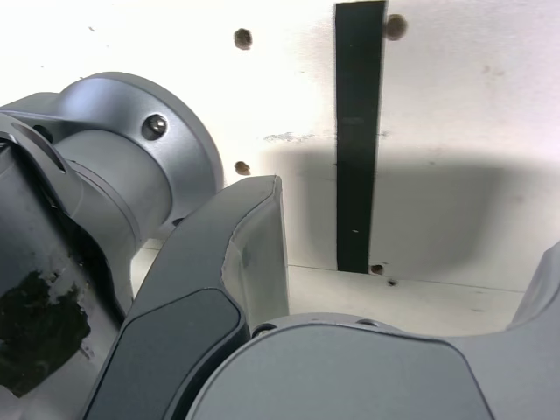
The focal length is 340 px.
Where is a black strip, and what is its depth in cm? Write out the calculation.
Position in the image: (358, 131)
Endpoints: (336, 136), (377, 136)
Span in pixels = 377 - 336 = 41 px
Physical span: about 1.9 cm
Depth = focal length * physical span / span in pixels = 340 * 1.9 / 41 = 15.8 cm
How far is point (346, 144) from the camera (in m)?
0.169
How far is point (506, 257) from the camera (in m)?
0.185
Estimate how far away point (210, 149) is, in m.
0.183
